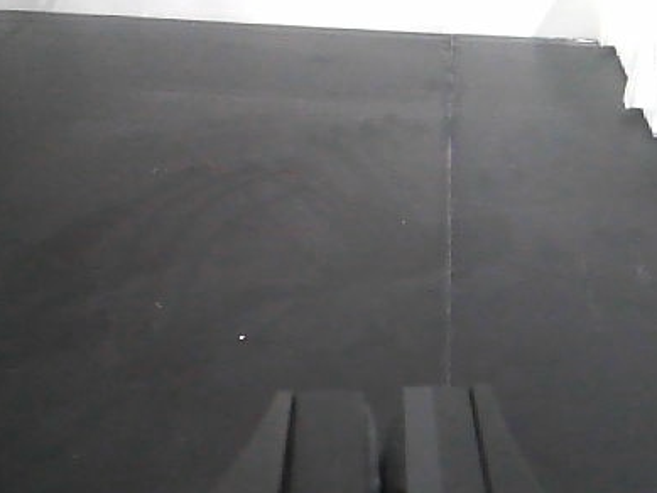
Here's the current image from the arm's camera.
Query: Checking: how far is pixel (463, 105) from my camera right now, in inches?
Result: roughly 23.8 in
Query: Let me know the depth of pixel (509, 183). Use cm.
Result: roughly 50.3 cm
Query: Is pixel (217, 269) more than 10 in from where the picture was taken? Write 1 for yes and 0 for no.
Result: 1
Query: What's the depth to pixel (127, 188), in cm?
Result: roughly 50.2 cm
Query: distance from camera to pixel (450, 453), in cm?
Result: roughly 9.5 cm
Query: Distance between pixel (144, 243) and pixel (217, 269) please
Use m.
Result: roughly 0.048 m
